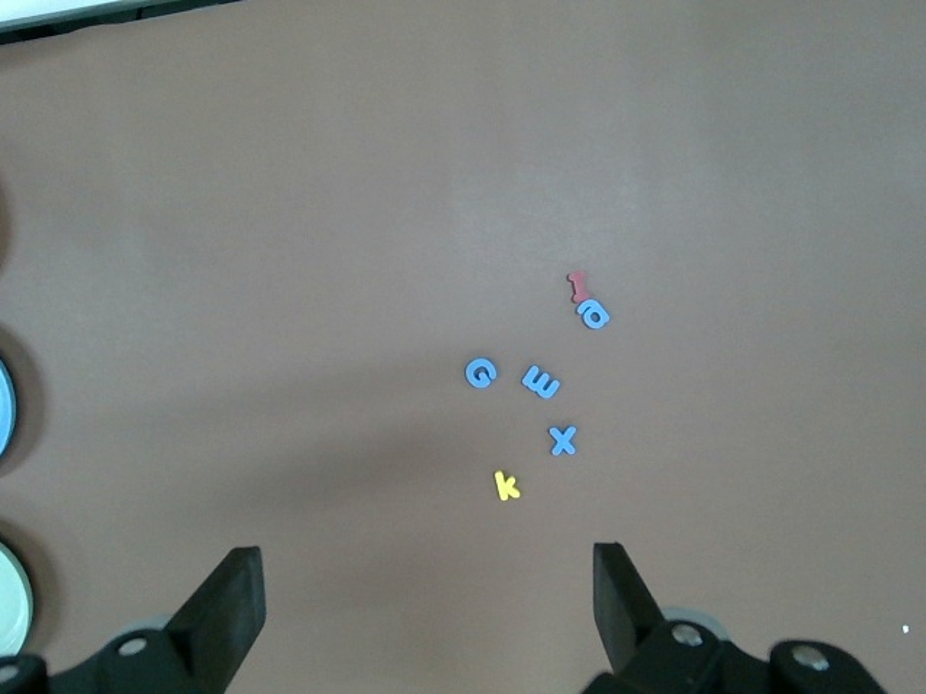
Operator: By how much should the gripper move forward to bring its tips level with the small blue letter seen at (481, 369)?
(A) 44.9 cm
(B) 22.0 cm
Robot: (A)
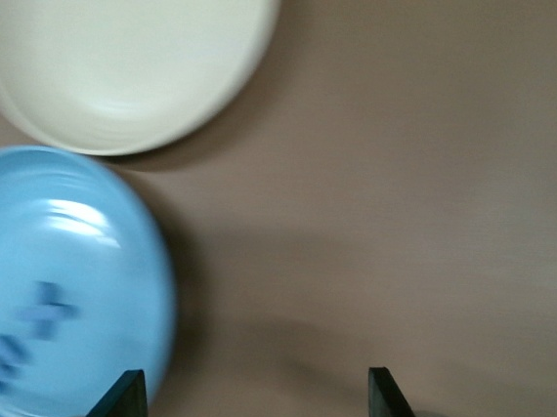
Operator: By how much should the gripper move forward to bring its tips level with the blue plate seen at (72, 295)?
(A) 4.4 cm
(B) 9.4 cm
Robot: (B)
